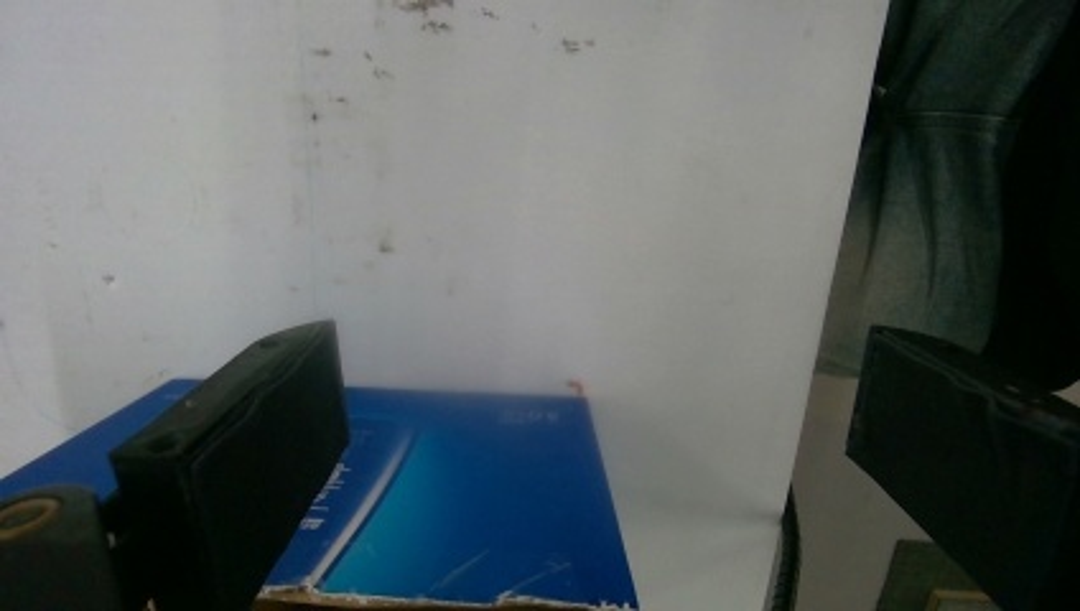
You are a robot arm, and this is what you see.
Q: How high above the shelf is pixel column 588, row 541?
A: 13.2 centimeters.
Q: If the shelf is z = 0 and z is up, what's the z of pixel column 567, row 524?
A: 12.3 centimeters.
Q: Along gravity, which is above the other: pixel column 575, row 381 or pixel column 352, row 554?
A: Pixel column 352, row 554.
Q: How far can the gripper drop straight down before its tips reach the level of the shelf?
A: 20.0 centimeters.
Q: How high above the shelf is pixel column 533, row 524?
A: 12.4 centimeters.
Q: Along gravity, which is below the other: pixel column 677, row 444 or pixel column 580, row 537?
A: Pixel column 677, row 444.
